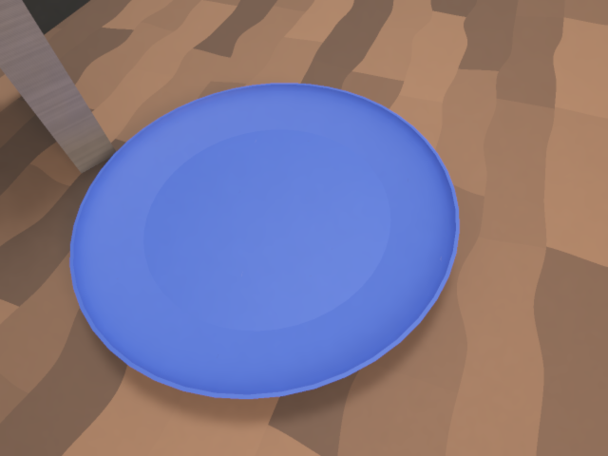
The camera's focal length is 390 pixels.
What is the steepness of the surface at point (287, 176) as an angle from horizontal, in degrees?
0
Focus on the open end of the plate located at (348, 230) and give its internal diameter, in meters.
0.23
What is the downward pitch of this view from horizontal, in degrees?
55
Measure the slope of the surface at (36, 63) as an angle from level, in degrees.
90
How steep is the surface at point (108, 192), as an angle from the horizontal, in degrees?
26
